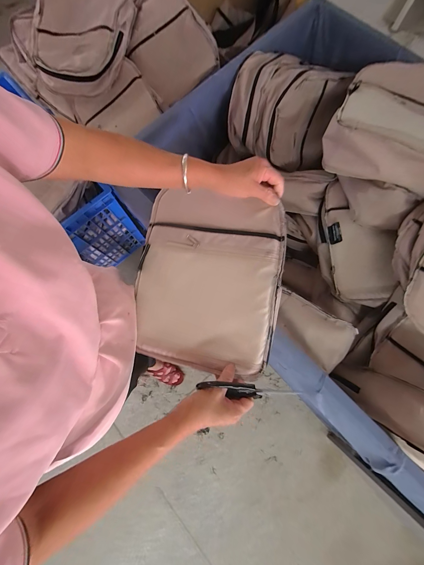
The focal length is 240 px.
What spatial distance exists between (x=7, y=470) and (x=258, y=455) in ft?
3.818

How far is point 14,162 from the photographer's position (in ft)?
0.864

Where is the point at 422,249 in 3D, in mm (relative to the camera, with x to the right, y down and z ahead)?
(462, -73, 526)

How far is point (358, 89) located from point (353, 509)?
148.8cm

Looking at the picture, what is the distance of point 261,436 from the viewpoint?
110.7 cm

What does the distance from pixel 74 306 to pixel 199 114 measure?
2.363 feet

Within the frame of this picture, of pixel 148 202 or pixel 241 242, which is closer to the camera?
pixel 241 242

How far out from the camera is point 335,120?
0.561 meters

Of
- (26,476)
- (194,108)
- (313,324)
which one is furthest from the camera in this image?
(194,108)

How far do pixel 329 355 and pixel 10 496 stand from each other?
0.540 metres

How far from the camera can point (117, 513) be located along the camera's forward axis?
105.2cm

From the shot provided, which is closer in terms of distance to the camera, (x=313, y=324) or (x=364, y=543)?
(x=313, y=324)

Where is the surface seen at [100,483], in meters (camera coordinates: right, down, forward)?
(-0.142, 0.256, 0.305)

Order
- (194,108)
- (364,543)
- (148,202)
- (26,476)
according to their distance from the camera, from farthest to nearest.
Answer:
(364,543) > (194,108) > (148,202) > (26,476)

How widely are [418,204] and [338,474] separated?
1.118 meters

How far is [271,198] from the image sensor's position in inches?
17.36

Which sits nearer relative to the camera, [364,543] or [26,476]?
[26,476]

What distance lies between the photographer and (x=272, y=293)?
0.424 m

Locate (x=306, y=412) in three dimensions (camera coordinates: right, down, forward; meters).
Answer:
(0.440, 0.609, 1.123)

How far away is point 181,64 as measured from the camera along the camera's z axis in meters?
0.775

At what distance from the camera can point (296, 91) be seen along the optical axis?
67.6cm

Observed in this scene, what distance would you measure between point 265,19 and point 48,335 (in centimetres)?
150.7

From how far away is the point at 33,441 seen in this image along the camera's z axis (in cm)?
21.0
